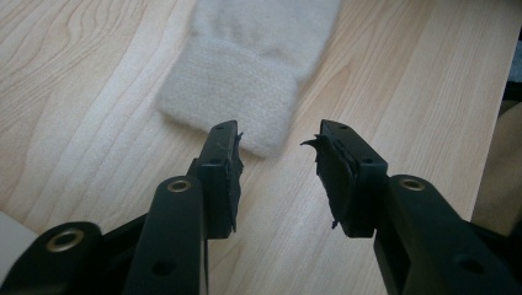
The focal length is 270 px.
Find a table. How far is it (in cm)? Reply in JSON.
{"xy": [399, 74], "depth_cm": 19.9}
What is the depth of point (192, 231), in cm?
5.9
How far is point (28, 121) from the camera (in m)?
0.14
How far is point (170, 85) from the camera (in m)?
0.16
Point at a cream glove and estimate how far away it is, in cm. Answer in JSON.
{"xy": [246, 86], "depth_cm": 16.3}
